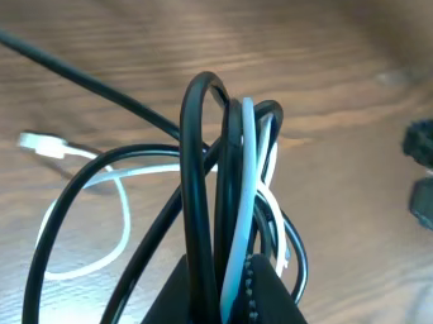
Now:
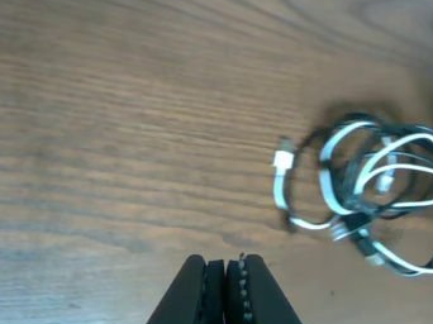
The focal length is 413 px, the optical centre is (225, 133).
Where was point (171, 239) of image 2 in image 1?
[12, 206]
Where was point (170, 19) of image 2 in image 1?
out of view
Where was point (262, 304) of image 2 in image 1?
on the gripper
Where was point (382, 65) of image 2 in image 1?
out of view
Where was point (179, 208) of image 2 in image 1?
[12, 168]
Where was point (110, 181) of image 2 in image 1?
out of view
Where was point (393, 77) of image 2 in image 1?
out of view
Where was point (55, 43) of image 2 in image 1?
out of view
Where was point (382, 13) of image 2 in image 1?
out of view
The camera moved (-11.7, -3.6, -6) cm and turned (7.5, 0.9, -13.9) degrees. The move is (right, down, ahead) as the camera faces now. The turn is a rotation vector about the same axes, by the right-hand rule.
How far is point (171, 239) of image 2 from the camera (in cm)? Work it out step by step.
Match in image 1: (12, 206)
Lens distortion: small
With the camera's turn undone = (12, 206) rotated by (-7.5, -0.9, 13.9) degrees = (-20, 207)
Disparity in x = -20 - 171 = -191 px
Pixels from centre = -20 - 225 = -245 px
Depth = (focal length * move right - pixels from centre * move ahead) / disparity = (413 * (-11.7) - (-245) * (-6)) / (-191) = (-4832.1 - 1470) / (-191) = -6302.1 / (-191) = 33.0 cm
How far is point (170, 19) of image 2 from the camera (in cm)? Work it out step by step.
Match in image 1: out of view, so can't triangulate
Depth: about 34.5 cm
